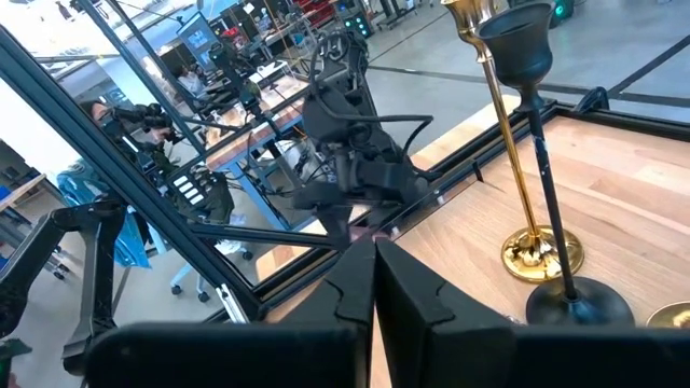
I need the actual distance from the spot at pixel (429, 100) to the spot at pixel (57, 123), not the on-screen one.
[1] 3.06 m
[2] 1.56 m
[1] 3.06 m
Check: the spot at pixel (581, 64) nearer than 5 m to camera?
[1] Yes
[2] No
[1] Yes
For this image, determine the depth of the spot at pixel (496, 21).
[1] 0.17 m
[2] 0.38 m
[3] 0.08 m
[1] 0.17 m
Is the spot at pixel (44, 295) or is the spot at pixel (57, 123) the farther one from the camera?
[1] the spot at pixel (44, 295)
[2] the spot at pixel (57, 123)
[1] the spot at pixel (44, 295)
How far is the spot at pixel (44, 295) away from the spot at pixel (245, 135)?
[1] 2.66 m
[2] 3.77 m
[2] 3.77 m
